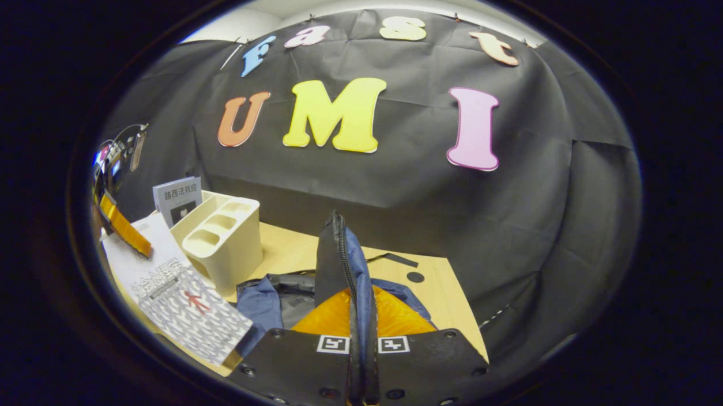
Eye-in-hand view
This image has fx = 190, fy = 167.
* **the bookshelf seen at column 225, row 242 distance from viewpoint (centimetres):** 28.8
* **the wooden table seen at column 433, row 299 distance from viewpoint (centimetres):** 40.2
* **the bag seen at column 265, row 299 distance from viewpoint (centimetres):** 30.2
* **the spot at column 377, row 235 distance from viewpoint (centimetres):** 62.5
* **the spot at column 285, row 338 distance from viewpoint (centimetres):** 5.7
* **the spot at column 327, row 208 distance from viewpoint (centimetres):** 63.2
